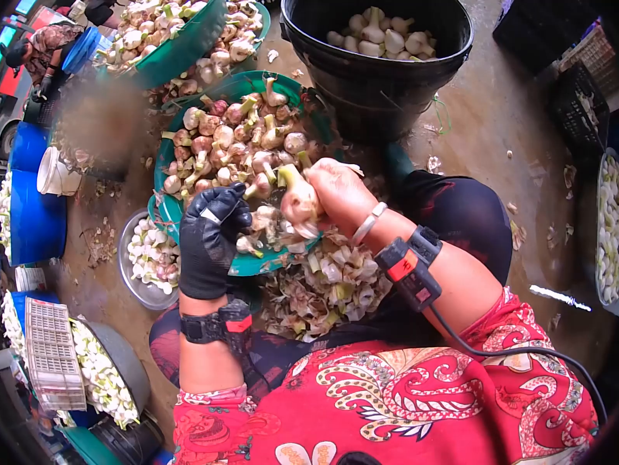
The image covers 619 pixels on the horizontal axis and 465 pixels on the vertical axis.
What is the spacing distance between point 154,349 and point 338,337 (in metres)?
0.296

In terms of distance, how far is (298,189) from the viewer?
0.902 ft

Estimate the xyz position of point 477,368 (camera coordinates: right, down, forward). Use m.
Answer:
(0.135, 0.110, 0.132)

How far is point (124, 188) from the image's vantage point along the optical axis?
2.674 ft

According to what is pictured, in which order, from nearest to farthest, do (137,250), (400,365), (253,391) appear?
(400,365) → (253,391) → (137,250)

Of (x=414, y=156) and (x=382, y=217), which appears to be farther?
(x=414, y=156)

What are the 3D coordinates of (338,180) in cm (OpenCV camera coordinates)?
(3.2, -5.7, 25.4)

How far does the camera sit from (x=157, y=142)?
0.767m

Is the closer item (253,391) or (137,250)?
(253,391)

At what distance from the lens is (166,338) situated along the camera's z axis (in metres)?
0.295

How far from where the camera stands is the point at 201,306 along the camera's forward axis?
25.6 centimetres

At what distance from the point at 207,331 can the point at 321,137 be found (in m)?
0.485

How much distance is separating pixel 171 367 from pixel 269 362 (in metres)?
0.167

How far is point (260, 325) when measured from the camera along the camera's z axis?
712 mm

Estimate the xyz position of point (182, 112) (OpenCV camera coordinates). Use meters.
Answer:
(-0.394, -0.369, 0.591)

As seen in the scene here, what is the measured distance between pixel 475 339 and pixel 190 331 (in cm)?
31.9

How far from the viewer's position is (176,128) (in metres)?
0.594

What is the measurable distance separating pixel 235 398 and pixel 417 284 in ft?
0.872

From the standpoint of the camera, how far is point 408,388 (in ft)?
0.536

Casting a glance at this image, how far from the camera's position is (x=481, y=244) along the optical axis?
0.731ft

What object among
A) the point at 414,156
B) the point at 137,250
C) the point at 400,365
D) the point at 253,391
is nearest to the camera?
the point at 400,365

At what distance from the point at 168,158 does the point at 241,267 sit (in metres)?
0.405
